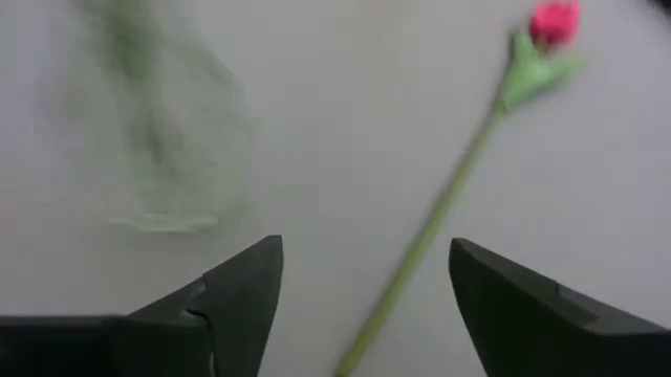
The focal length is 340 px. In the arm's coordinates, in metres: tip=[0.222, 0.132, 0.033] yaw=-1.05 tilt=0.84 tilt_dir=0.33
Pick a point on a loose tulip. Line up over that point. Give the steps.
Loose tulip: at (554, 21)
Going straight down, the gripper lands at: (335, 282)
Error right in the image ≈ 0.183 m
Error up in the image ≈ 0.219 m
Image right, in the arm's axes = (cos(yaw), sin(yaw)) = (cos(-1.05), sin(-1.05)) = (0.498, -0.867)
Image up, in the arm's axes = (-sin(yaw), cos(yaw)) = (0.867, 0.498)
Move = error right * image right + error up * image up = 0.183 * (0.498, -0.867) + 0.219 * (0.867, 0.498) = (0.281, -0.050) m
Goal = tip + move = (0.222, 0.132) + (0.281, -0.050) = (0.503, 0.082) m
Distance to move = sqrt(0.281^2 + (-0.050)^2) = 0.285 m
Lined up before the move (within 0.02 m)? 0.285 >= 0.02, so no
